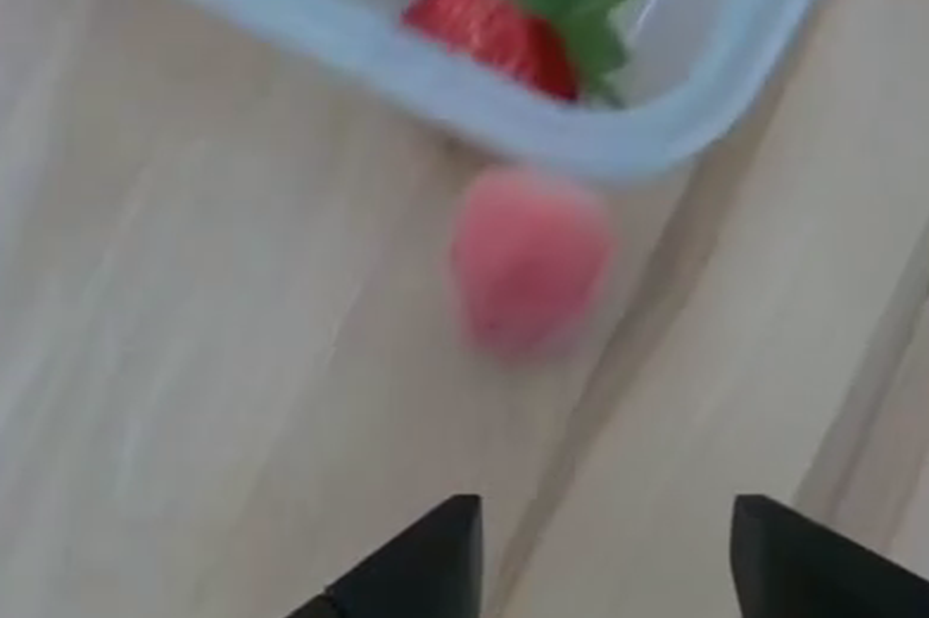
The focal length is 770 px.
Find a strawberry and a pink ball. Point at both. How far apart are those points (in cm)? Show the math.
Strawberry: at (519, 15), depth ≈ 11.9 cm
Pink ball: at (533, 243), depth ≈ 12.0 cm
Offset in the image plane ≈ 3.5 cm
Depth offset = 12.0 - 11.9 = 0.1 cm
Total distance = √(offset in the image plane² + depth offset²) = √(3.5² + 0.1²) = 3.5 cm
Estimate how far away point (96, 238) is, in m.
0.143
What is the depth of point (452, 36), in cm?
12.0
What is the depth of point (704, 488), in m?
0.150
